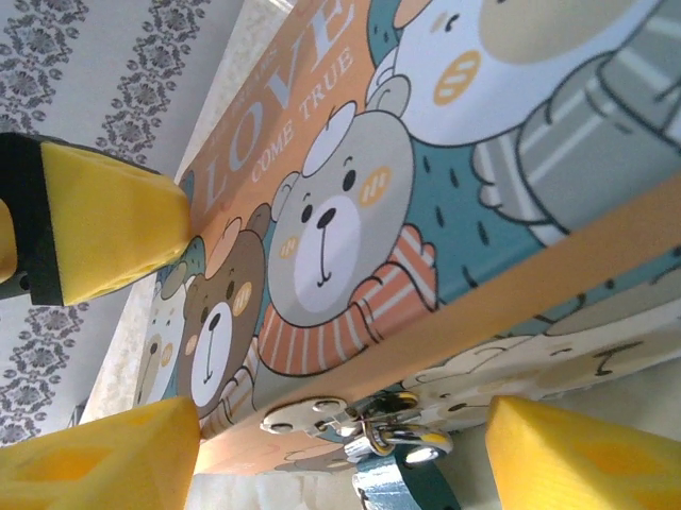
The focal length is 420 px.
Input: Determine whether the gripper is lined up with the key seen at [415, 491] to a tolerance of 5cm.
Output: yes
